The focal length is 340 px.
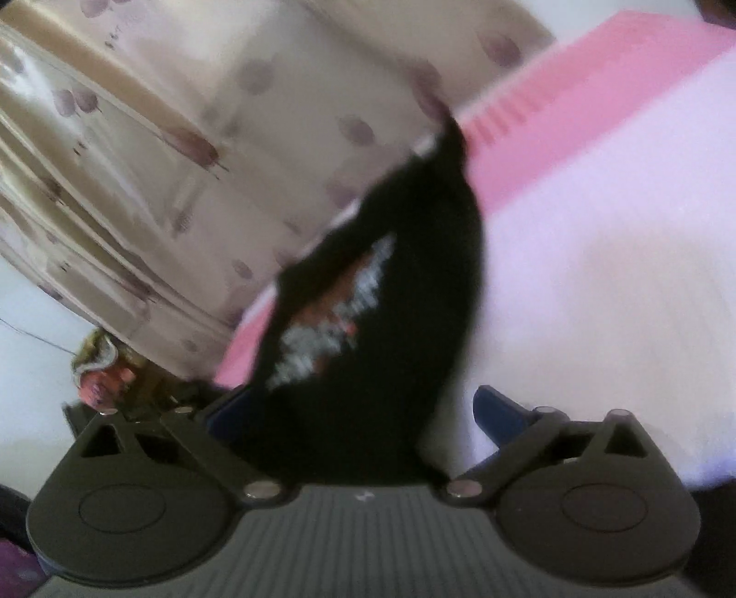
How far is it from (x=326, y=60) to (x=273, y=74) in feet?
0.362

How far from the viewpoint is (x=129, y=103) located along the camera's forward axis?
0.513 meters

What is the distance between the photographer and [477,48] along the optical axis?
0.441 metres

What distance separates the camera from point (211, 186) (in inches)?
29.23

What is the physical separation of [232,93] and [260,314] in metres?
0.537

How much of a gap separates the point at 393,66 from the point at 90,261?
1.105 meters

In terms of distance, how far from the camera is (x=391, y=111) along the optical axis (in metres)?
0.574

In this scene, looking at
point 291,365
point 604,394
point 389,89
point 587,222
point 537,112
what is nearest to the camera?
point 604,394

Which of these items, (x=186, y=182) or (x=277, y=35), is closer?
(x=277, y=35)

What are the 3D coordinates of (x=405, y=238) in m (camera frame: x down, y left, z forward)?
(-0.077, -0.045, 0.375)

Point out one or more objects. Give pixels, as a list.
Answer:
- shirt [405, 285]

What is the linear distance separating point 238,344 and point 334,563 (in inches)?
35.57

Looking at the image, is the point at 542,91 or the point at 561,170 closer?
the point at 561,170

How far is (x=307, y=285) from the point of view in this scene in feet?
1.871

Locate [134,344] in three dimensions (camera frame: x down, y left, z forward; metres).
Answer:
(0.148, 0.916, 1.138)

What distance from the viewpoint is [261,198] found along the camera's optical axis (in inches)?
28.77

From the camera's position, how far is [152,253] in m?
0.852

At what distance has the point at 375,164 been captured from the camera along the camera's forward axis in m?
0.663
